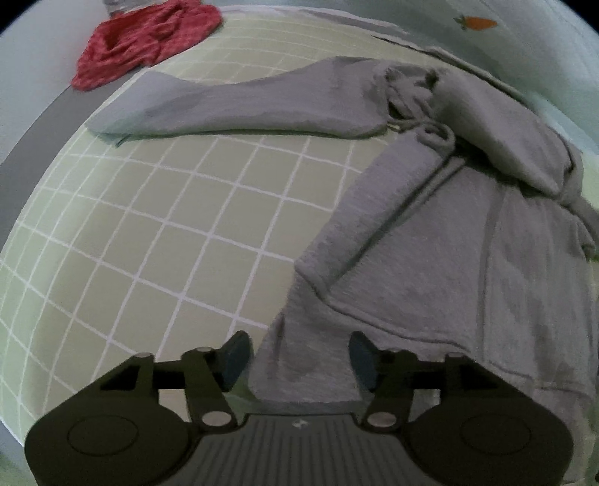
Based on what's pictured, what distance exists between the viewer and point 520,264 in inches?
7.43

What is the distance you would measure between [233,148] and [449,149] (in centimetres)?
19.3

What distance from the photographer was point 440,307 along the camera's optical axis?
0.165 metres

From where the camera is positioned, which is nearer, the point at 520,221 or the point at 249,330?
the point at 249,330

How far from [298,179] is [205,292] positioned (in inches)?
4.34

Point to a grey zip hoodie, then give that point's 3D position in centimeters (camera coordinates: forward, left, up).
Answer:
(442,239), at (19.3, -10.2, 2.0)

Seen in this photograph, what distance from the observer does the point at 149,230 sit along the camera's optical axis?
179 mm

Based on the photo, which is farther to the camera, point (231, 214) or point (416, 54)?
point (416, 54)

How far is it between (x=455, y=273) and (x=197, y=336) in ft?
0.590

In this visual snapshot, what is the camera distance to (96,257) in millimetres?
167

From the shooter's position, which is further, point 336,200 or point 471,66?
point 471,66

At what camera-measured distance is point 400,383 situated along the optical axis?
74 millimetres

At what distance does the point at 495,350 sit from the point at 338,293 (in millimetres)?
123

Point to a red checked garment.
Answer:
(142, 40)

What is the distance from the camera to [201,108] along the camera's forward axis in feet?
0.766

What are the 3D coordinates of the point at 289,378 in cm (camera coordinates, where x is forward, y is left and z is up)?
(14.3, 1.0, -6.2)

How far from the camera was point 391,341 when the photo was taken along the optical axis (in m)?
0.154

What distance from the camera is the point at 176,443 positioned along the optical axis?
4.6cm

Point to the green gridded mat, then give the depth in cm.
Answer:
[157,209], 18.7 cm

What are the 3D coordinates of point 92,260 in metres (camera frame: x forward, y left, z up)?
(0.165, 0.166, 0.004)
